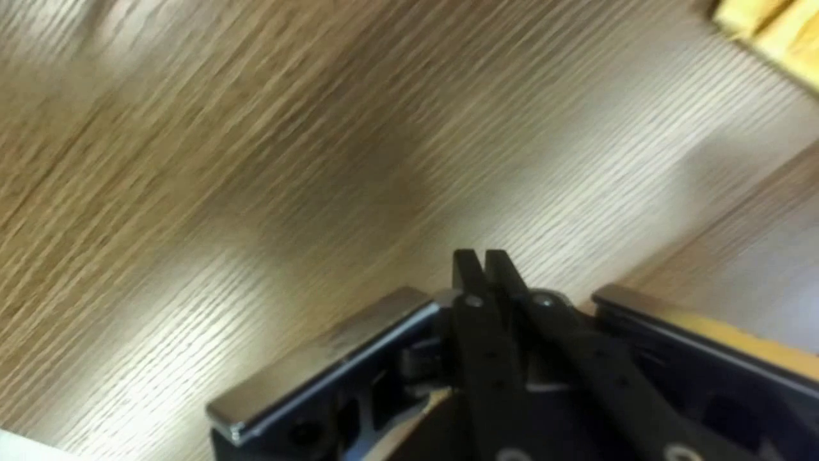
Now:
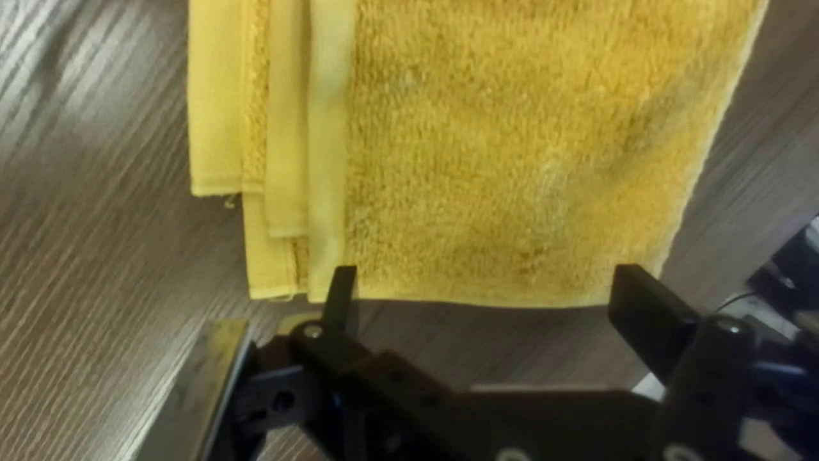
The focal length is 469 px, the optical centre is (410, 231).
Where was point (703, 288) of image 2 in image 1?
out of view
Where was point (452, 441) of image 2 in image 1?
on the gripper
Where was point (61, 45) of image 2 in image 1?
out of view
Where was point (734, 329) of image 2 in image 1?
on the gripper
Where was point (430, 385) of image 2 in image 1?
on the gripper
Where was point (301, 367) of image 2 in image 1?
on the gripper
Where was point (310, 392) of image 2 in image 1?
on the gripper
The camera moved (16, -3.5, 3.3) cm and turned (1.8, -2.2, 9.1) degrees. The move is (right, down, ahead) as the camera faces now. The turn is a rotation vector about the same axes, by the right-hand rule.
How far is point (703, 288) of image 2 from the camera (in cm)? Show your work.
In image 1: out of view, so can't triangulate
Estimated depth ≈ 23.3 cm
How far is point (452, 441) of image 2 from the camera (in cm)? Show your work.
In image 1: it moves with the camera, so can't triangulate
Estimated depth ≈ 7.5 cm
